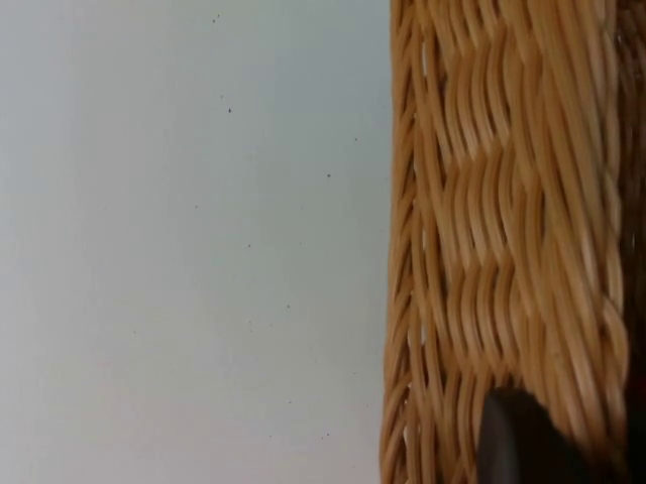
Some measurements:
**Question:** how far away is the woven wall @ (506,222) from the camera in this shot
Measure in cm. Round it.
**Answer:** About 13 cm.

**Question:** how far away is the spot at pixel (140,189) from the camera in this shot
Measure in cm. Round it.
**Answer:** About 24 cm.

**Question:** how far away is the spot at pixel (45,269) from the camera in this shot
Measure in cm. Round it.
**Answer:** About 22 cm.

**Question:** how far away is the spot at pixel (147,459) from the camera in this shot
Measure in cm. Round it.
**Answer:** About 22 cm.

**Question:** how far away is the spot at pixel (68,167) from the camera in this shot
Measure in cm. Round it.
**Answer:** About 23 cm.

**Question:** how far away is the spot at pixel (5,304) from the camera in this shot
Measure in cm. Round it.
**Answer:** About 22 cm.

